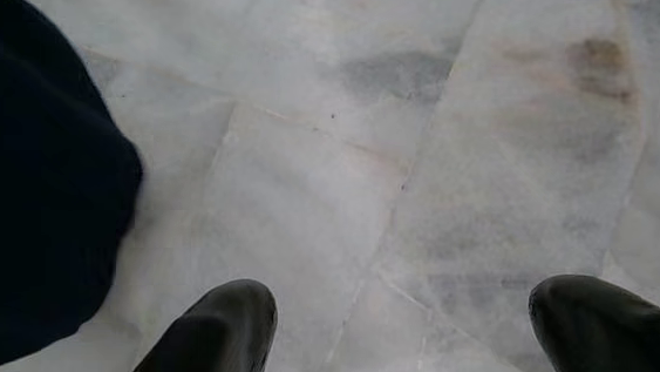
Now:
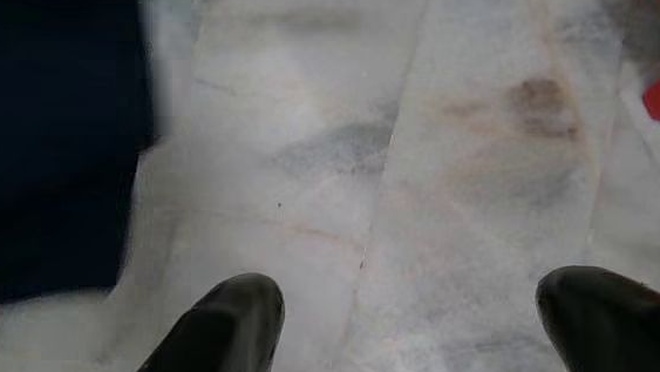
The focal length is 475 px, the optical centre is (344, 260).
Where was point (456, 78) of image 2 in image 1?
[522, 24]
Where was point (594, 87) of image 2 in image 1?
[653, 56]
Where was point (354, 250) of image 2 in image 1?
[398, 171]
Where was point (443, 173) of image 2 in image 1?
[495, 113]
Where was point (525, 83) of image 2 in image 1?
[588, 41]
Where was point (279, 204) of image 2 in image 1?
[333, 115]
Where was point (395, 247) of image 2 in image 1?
[438, 175]
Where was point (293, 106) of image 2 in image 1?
[361, 24]
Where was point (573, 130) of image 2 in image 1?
[626, 94]
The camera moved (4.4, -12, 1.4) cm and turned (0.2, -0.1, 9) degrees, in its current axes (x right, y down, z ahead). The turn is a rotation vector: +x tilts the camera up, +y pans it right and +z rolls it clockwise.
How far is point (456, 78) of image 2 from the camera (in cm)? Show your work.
Same point in image 1: (522, 24)
Lens distortion: small
Without the rotation = (522, 24) rotated by (-0.2, 0.1, -9) degrees = (484, 1)
Parallax in y = 1 - 78 = -77 px
Pixels from centre = 1 - 260 = -259 px
Depth = (focal length · move down - pixels from centre · move ahead) / parallax = (475 · (-12) - (-259) · 1.4) / (-77) = (-5700 - (-362.6)) / (-77) = -5337.4 / (-77) = 69.3 cm
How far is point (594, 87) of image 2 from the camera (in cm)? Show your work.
Same point in image 1: (653, 56)
Lens distortion: small
Without the rotation = (653, 56) rotated by (-0.2, 0.1, -9) degrees = (618, 12)
Parallax in y = 12 - 87 = -75 px
Pixels from centre = 12 - 260 = -248 px
Depth = (focal length · move down - pixels from centre · move ahead) / parallax = (475 · (-12) - (-248) · 1.4) / (-75) = (-5700 - (-347.2)) / (-75) = -5352.8 / (-75) = 71.4 cm
